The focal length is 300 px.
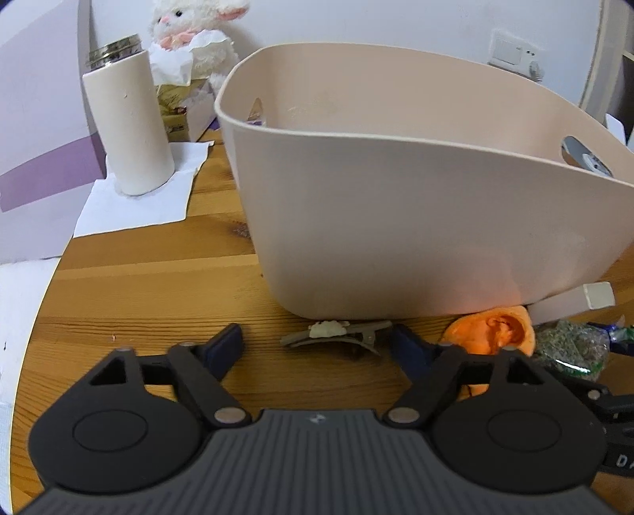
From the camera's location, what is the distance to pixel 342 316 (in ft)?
0.50

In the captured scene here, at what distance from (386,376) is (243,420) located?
0.11 meters

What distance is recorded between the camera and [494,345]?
135 millimetres

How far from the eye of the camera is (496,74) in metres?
0.21

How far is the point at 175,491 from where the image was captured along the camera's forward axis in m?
0.03

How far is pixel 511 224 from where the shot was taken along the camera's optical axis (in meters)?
0.09

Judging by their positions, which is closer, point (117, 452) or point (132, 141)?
point (117, 452)

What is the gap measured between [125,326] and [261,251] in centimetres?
11.9

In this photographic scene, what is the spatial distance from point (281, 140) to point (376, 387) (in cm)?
12.7

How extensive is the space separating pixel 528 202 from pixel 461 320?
0.09 metres

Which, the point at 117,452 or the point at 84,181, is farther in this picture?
the point at 84,181

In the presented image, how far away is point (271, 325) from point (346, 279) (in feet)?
0.21

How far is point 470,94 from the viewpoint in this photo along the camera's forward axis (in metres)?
0.23

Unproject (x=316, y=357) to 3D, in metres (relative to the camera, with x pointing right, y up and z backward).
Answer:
(-0.001, -0.054, -0.154)

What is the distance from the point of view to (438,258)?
0.11 metres

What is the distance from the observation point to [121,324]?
0.532 ft

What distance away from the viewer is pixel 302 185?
3.37 inches

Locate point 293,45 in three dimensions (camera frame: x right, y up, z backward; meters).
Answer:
(-0.020, 0.173, -0.196)

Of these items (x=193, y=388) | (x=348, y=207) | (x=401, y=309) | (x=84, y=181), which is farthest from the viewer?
(x=84, y=181)

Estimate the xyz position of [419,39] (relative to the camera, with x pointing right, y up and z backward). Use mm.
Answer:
(193, 416, -427)

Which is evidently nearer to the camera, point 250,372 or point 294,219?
point 294,219

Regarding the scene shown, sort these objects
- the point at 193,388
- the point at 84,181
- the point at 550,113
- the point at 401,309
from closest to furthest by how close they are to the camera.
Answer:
1. the point at 193,388
2. the point at 401,309
3. the point at 550,113
4. the point at 84,181

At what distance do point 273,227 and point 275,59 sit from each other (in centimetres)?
17.2
